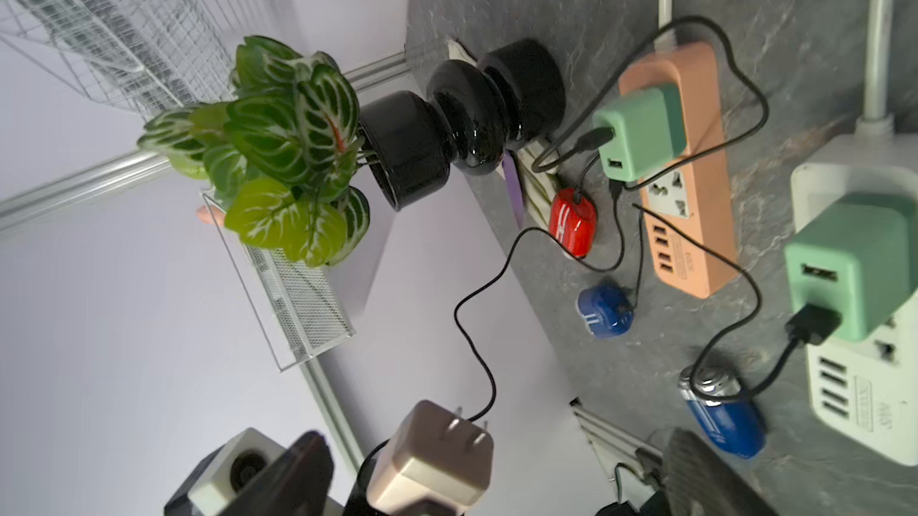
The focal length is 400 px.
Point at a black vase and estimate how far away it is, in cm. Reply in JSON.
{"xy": [493, 105], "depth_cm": 34.6}
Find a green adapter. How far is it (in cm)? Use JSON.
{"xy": [855, 254], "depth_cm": 14.6}
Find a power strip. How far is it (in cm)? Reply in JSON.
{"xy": [882, 380], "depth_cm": 19.9}
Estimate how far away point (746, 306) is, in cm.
29.4
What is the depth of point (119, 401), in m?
0.622
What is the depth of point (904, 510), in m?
0.253
